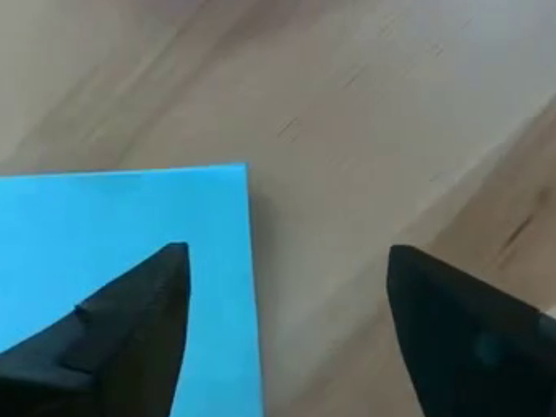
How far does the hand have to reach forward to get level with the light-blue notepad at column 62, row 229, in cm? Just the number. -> 2.9
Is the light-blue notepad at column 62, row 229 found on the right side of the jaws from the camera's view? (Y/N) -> N
